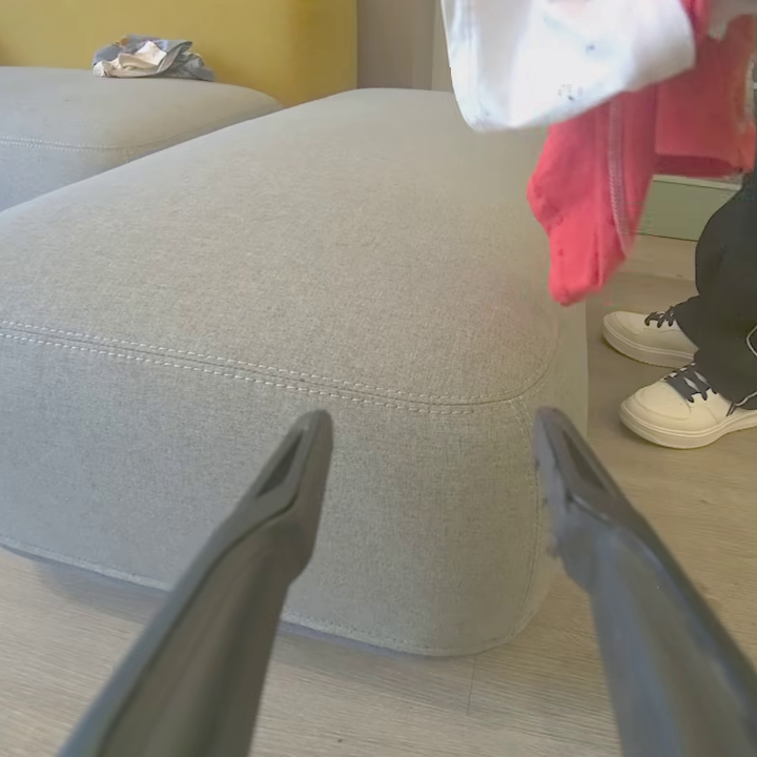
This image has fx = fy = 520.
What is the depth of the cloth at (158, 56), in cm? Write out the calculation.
Physical span ≈ 18.4 cm
Opposite edges: (95, 55), (201, 58)
Apparent span = √((201 − 95)² + (58 − 55)²) = 106 px
Distance = focal length × physical span ÷ apparent span = 520 × 18.4 ÷ 106 = 90.3 cm
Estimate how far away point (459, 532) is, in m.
0.322
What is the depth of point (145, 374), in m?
0.319
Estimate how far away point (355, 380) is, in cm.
30.8
